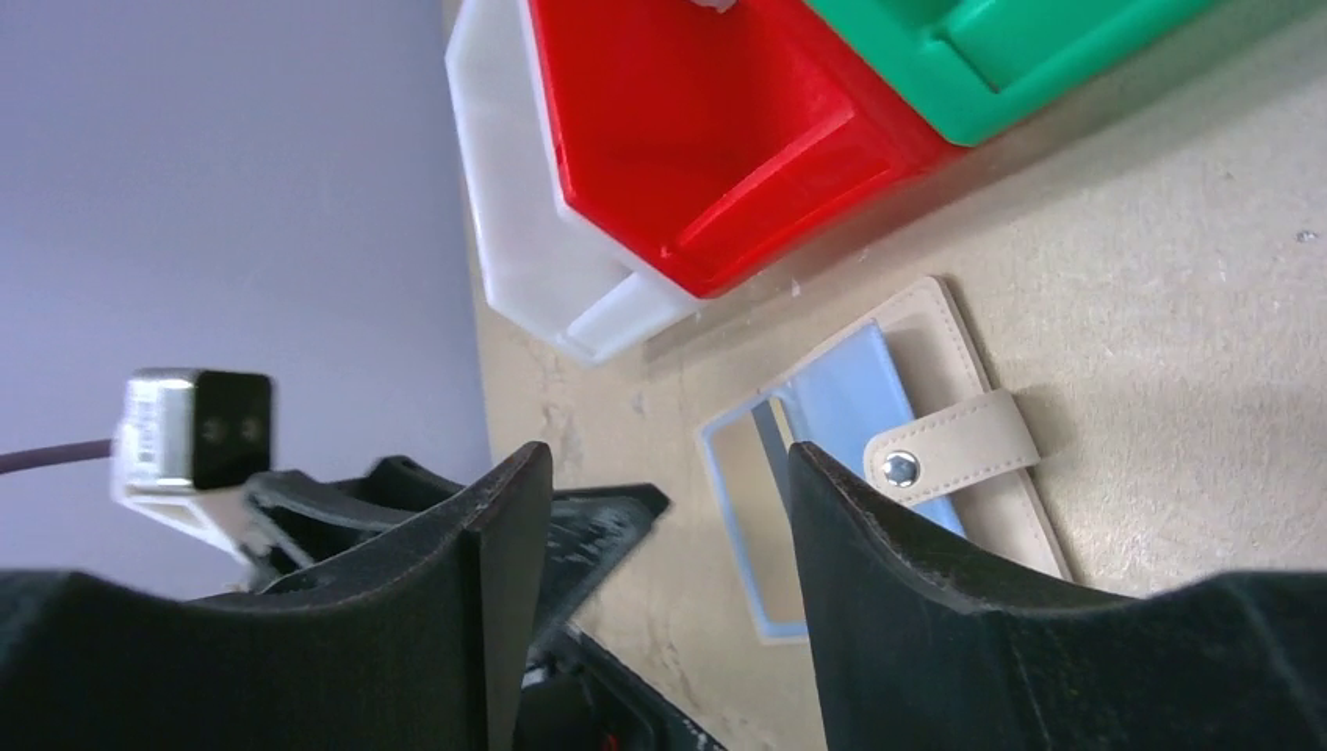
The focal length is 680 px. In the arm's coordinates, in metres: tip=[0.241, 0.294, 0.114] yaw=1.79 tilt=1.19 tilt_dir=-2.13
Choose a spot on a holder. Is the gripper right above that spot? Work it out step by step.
Holder: at (924, 454)
Where the gripper would land: (919, 416)
Offset right in the picture ≈ 0.003 m
Offset up in the picture ≈ -0.010 m
Picture right, in the arm's axes = (cos(yaw), sin(yaw)) = (cos(1.79), sin(1.79)) = (-0.217, 0.976)
Picture up, in the arm's axes = (-sin(yaw), cos(yaw)) = (-0.976, -0.217)
Move = offset right × picture right + offset up × picture up = 0.003 × (-0.217, 0.976) + (-0.010) × (-0.976, -0.217) = (0.009, 0.005) m
New position = tip + move = (0.241, 0.294) + (0.009, 0.005) = (0.250, 0.299) m
Distance to move = √(0.009² + 0.005²) = 0.010 m
Lined up (within 0.02 m)? 0.010 < 0.02, so yes
